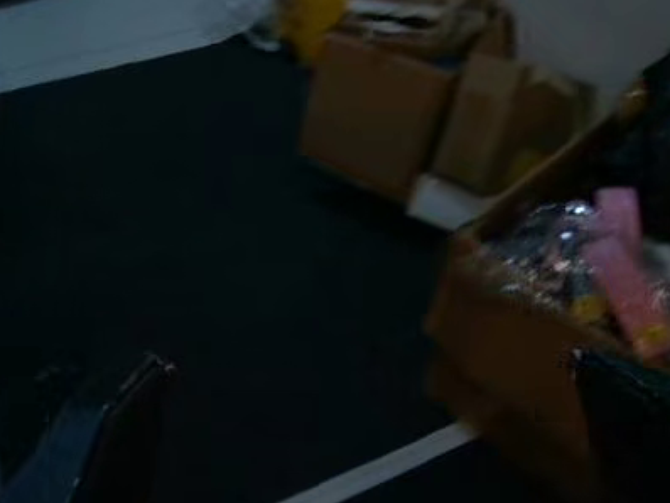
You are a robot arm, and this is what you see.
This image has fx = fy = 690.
(1) How far is the spot at (463, 37) from where the picture was taken (cm)? No need to be exact.
Solution: 112 cm
(2) Who's farther from the camera here, the spot at (392, 493) or the spot at (488, 270)?
Solution: the spot at (392, 493)
(3) distance from the spot at (431, 102) to the spot at (488, 270) (cm)? No need to be exact.
Solution: 45 cm
(4) Between the spot at (392, 493) and the spot at (476, 7), how far is it (cm)? No need to be exact.
Solution: 78 cm
(5) The spot at (578, 117) is how far from the camera (cm)? No need to be exact.
Solution: 111 cm
(6) distance camera the spot at (476, 7)
Measure in cm. No need to be exact.
Solution: 116 cm
(7) Report the depth value at the spot at (431, 102). Measure in cm. No need to be exact.
Solution: 109 cm
(8) What distance is the spot at (432, 154) from the camera at (cm)? No need to be exact.
Solution: 114 cm
